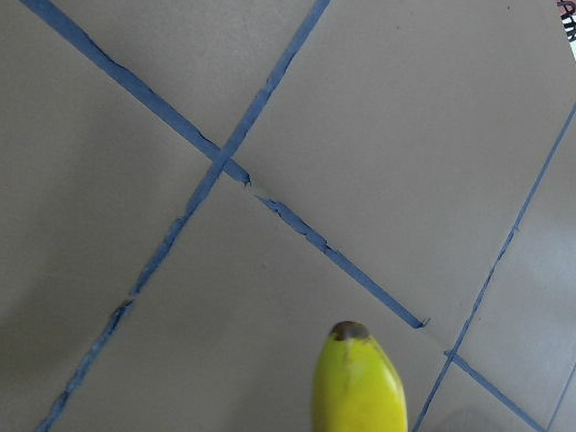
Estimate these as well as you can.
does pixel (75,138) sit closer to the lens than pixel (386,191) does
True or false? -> True
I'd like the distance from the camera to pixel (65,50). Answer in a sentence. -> That's 27.5 centimetres.
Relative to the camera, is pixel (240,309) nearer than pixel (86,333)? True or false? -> False
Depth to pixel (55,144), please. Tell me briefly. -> About 28.0 centimetres from the camera.
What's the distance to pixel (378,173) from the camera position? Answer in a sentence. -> The depth is 45.0 centimetres.
